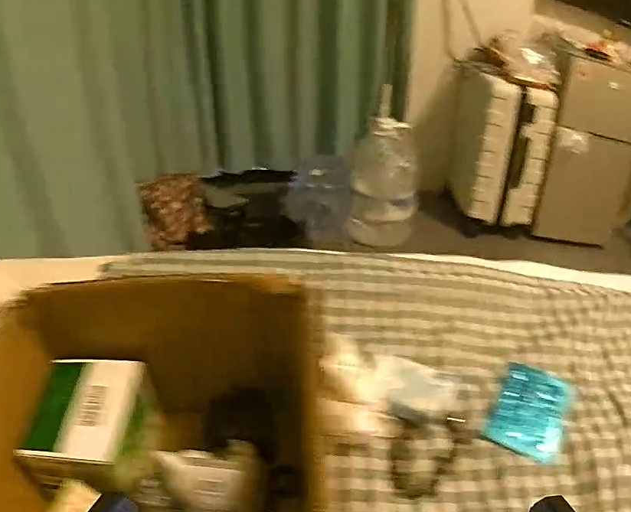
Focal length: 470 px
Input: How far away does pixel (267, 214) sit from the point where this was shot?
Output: Roughly 172.1 centimetres.
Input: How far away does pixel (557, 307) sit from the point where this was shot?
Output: Roughly 47.1 centimetres.
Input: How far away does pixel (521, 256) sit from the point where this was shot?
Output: Roughly 165.5 centimetres.
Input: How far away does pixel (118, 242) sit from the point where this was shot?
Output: Roughly 124.3 centimetres.
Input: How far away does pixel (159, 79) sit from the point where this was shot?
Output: Roughly 159.0 centimetres.
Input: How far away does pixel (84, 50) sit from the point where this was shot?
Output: Roughly 99.3 centimetres.
